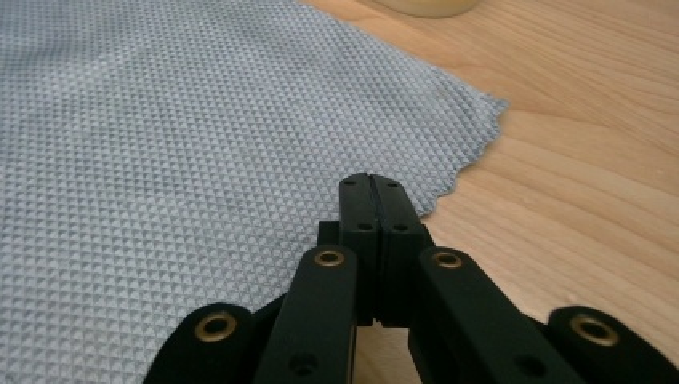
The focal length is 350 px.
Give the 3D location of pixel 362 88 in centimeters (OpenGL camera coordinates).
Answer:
(1.0, 4.2, -14.4)

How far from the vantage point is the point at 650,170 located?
0.129m

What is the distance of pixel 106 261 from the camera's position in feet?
0.348

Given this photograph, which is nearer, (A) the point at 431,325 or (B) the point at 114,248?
(A) the point at 431,325

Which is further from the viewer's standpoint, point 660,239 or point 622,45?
point 622,45

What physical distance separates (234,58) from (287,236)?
9.0cm

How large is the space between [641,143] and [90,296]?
20.1 centimetres

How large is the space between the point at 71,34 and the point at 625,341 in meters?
0.213

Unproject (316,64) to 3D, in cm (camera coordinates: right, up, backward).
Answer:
(-1.0, 5.5, -15.0)

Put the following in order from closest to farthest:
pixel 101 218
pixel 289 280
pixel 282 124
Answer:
pixel 289 280
pixel 101 218
pixel 282 124

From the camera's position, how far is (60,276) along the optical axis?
10.4 centimetres

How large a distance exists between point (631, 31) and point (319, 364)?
0.217m

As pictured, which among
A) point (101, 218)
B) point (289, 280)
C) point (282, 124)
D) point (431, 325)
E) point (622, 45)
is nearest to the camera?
point (431, 325)

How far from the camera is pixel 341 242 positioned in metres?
0.078

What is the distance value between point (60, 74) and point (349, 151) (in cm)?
12.4

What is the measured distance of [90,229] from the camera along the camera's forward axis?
11.1 cm

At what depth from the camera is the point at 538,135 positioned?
0.444 feet

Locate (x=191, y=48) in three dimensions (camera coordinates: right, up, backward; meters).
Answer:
(-0.065, 0.063, -0.152)

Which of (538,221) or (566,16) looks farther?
(566,16)

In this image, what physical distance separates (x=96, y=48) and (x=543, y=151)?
7.49 inches

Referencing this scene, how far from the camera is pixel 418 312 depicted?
7.5cm

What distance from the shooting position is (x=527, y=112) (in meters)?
0.141

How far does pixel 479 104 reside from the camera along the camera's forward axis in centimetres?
14.1
